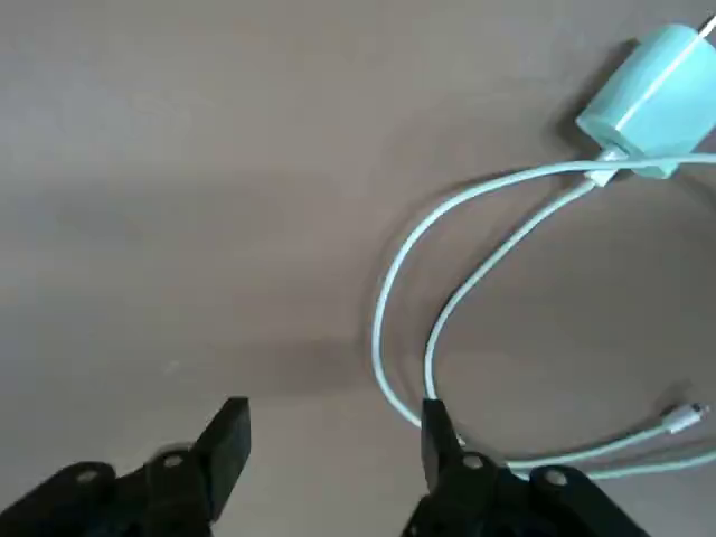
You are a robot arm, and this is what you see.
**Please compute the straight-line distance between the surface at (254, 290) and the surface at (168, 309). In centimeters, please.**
The distance is about 4.6 centimeters.

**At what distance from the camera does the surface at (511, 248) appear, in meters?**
About 0.208 meters from the camera.

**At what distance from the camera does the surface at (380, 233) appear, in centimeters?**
About 20.7 centimeters from the camera.

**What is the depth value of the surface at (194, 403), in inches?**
It's about 9.3 inches away.

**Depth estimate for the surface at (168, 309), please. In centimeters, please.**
Close to 22.0 centimeters.

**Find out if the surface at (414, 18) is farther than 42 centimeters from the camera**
no

